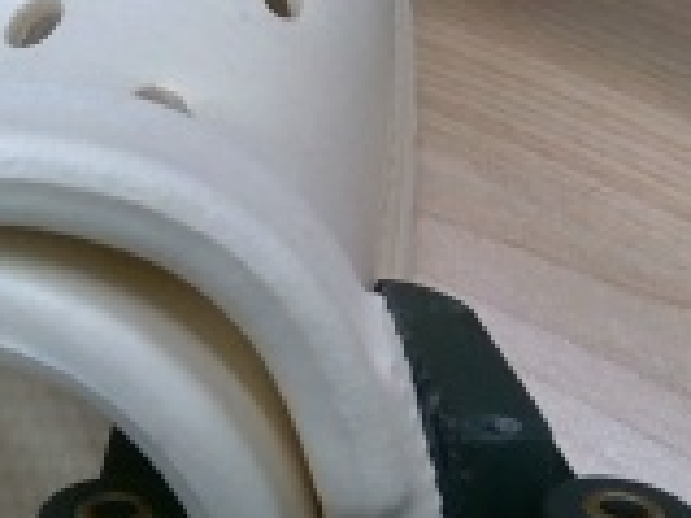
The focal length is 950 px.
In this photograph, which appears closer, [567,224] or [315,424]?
[315,424]

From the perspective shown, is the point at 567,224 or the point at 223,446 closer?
the point at 223,446

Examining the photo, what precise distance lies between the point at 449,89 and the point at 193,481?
0.118 m

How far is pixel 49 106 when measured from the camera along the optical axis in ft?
0.220

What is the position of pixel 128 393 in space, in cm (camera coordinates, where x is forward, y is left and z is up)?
(6.6, 1.6, -1.0)

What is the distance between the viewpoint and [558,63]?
0.568 feet

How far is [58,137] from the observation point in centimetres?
6.3

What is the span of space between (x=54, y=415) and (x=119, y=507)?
2.96 inches

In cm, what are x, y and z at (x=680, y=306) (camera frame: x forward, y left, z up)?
(15.3, -5.1, -0.8)

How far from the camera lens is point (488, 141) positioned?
0.548 ft

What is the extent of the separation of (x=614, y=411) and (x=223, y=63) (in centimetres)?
9.3

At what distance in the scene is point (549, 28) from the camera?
176 mm

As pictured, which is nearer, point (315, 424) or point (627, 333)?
point (315, 424)

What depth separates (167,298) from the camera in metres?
0.068

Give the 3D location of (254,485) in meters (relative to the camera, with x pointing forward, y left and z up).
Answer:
(0.068, 0.007, -0.017)

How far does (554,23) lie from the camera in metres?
0.177

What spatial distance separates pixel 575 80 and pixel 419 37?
2.9 cm

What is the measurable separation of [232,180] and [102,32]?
0.021 m

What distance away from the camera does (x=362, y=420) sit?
69 millimetres

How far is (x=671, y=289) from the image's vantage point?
6.07 inches

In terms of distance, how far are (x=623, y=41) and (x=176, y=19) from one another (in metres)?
0.114
